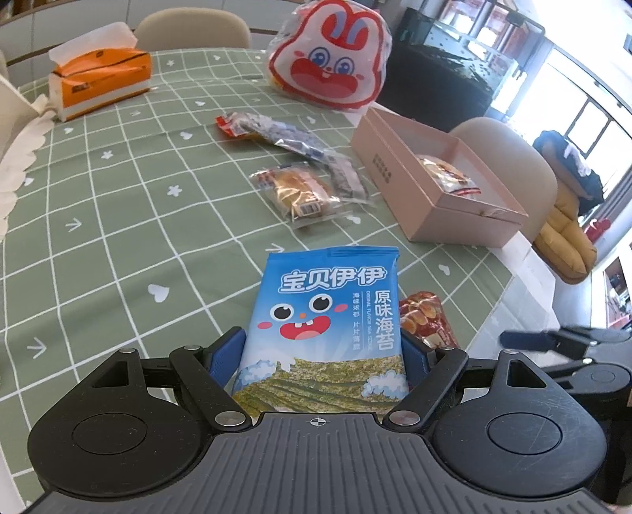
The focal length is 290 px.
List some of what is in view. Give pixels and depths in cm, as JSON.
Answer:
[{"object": "pink box", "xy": [427, 174], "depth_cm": 27.6}, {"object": "blue packet", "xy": [330, 316], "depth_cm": 14.4}, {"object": "desk", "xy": [118, 206], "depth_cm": 21.2}]

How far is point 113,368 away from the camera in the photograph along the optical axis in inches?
2.93

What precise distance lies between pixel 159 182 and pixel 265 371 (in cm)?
21.4

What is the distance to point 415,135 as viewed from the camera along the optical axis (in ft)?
1.383

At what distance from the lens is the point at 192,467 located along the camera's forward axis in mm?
44

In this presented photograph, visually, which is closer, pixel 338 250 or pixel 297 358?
pixel 297 358

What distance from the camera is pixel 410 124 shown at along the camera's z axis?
0.404m

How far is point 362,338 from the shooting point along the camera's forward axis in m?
0.133

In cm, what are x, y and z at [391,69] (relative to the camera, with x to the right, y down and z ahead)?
(60.5, -154.9, 197.3)

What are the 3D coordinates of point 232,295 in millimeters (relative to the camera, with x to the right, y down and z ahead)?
(-59, 24, 200)

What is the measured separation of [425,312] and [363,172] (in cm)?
21.7

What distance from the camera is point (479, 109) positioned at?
1.614 m

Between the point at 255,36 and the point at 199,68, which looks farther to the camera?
the point at 255,36

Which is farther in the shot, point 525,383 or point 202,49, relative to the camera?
point 202,49

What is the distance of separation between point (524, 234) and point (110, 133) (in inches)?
35.80

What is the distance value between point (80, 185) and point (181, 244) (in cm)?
13.6

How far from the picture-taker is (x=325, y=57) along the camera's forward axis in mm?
415

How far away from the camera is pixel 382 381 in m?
0.115
